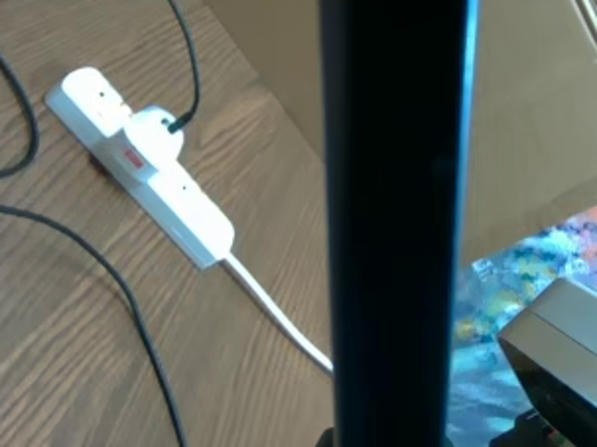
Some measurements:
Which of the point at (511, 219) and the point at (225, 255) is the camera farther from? The point at (511, 219).
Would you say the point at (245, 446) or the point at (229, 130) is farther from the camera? The point at (229, 130).
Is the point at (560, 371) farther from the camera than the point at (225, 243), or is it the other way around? The point at (225, 243).
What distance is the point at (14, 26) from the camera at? ~584 millimeters.
